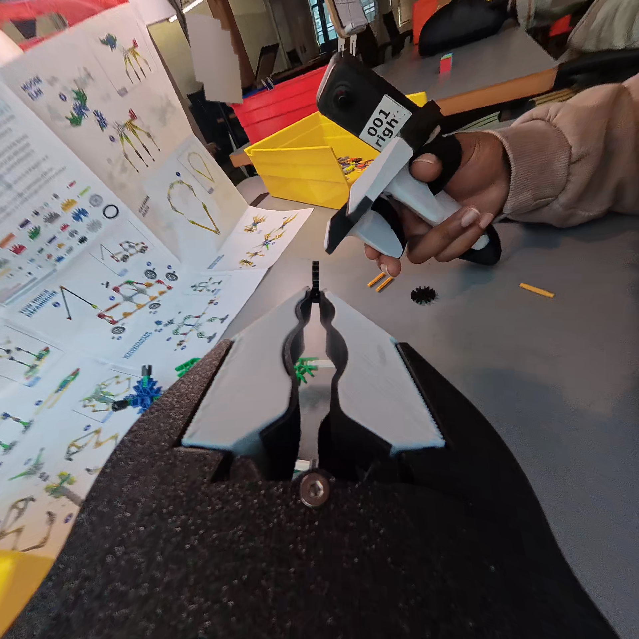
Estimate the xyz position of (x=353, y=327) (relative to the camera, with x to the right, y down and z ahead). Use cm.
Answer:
(1.3, 0.3, 10.5)

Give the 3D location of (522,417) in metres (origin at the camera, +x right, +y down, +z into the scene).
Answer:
(0.128, 0.062, 0.169)

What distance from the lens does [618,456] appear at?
0.469ft

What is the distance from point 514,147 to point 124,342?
19.16 inches

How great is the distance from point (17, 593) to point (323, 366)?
21.7 cm

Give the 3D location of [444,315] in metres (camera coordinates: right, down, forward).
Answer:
(0.113, -0.003, 0.243)

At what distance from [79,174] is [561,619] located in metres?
0.47

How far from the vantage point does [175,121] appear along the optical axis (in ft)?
1.34

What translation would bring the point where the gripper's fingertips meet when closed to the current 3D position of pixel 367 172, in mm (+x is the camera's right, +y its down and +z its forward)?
(29, -76, 11)

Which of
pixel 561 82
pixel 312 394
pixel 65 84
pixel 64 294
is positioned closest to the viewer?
pixel 312 394

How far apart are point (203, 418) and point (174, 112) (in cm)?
50.9

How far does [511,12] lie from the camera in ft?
2.98

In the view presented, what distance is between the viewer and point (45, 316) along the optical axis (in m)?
0.33

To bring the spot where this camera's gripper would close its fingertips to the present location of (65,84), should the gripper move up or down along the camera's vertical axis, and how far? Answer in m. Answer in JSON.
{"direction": "up", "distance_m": 0.239}

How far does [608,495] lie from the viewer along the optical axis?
0.13m

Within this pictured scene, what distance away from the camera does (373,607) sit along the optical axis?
3.9cm

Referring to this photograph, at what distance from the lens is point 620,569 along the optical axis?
0.12m

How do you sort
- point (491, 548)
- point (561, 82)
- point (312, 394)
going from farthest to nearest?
point (561, 82)
point (312, 394)
point (491, 548)

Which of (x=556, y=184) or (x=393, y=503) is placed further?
(x=556, y=184)

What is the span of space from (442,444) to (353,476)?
0.13 m

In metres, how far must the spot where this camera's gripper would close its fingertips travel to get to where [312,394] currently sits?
0.11

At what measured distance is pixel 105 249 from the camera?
1.178 feet

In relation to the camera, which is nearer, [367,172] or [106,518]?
[106,518]

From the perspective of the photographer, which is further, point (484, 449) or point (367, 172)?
point (367, 172)

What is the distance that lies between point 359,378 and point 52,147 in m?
0.41

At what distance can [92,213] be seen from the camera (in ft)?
1.09

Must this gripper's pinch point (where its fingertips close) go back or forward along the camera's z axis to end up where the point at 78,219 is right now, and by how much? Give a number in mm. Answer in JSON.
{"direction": "forward", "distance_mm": 171}
